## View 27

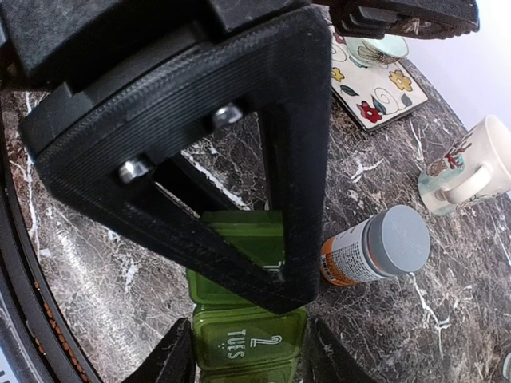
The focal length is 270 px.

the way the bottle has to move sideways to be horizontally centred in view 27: left.
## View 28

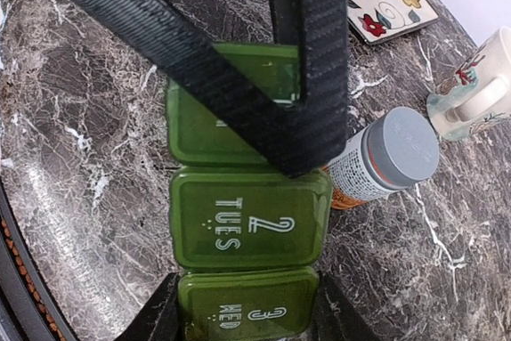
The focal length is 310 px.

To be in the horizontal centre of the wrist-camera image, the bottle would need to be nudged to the left.
